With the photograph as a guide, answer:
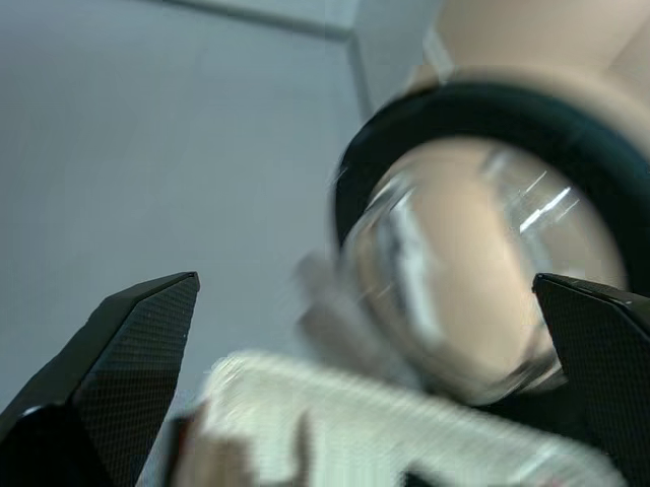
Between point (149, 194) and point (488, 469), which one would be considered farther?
point (149, 194)

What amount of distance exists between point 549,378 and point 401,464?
16.5 centimetres

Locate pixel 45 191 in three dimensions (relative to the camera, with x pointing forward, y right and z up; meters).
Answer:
(0.868, -0.612, 0.123)

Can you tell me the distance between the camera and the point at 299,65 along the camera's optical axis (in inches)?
54.30

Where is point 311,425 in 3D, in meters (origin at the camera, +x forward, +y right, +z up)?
(0.366, -0.010, -0.166)

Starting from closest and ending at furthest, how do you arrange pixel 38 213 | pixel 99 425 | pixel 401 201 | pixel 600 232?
pixel 99 425 → pixel 600 232 → pixel 401 201 → pixel 38 213

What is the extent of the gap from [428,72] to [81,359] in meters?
0.878

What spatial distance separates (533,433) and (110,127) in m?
1.105

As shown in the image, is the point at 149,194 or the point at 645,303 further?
the point at 149,194

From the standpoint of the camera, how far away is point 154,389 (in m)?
0.089

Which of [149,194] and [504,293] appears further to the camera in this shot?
[149,194]

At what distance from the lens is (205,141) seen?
1.062 meters

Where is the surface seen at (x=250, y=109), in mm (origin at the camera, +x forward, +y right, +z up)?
(1181, -214, 411)

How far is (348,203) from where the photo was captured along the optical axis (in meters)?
0.476

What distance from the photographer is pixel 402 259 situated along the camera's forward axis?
0.405m

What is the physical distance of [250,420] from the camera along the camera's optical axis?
35.0 cm

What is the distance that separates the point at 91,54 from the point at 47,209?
613 mm

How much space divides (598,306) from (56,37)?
5.096 feet

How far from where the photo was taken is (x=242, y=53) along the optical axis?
1.351m

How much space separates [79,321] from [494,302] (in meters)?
0.704

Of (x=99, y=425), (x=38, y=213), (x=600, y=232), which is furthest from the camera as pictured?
(x=38, y=213)

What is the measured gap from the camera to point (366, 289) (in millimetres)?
419

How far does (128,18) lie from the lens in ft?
4.370
